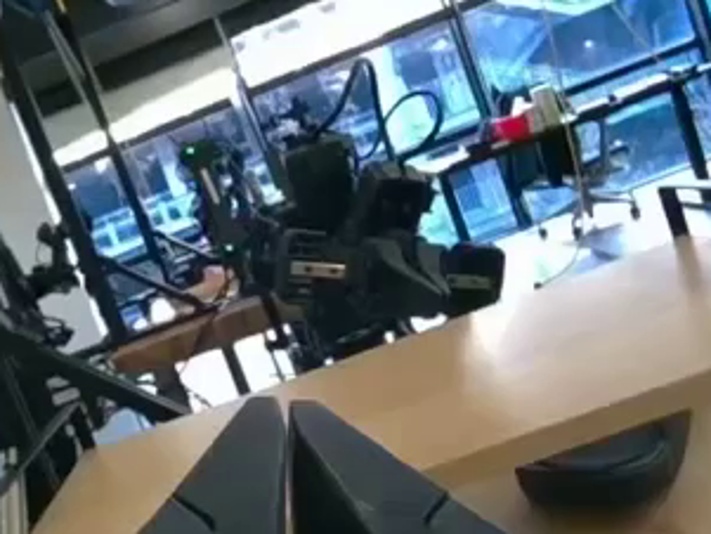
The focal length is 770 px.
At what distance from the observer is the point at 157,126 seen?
12.186 ft

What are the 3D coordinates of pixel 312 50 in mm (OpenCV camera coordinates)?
(-220, -1052, 3833)

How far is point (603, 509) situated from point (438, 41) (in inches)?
144.32

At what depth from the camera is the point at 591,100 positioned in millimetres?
4111

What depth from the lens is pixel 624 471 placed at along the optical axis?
1.651ft

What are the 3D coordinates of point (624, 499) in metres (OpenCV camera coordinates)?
(0.164, 0.144, 0.501)

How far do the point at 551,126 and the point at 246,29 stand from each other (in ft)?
4.971

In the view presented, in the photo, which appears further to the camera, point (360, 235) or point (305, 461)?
point (360, 235)

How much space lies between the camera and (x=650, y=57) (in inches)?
163.09

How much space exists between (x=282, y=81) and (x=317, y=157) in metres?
3.264

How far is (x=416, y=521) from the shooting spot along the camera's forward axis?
0.235 feet

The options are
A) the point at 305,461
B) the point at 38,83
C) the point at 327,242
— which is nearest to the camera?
the point at 305,461

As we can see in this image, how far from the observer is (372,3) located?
3877 millimetres

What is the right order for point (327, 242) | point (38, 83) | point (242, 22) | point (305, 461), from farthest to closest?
point (242, 22)
point (38, 83)
point (327, 242)
point (305, 461)

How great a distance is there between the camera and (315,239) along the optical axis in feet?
2.062

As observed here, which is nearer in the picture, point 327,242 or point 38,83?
point 327,242

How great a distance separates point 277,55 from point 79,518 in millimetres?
3642

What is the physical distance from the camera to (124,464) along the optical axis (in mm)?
430

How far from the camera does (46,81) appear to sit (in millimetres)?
3048

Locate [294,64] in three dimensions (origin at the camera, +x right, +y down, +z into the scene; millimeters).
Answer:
(-311, -984, 3818)

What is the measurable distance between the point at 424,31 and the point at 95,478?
3.767 metres

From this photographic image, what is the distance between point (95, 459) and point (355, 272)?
24.6cm
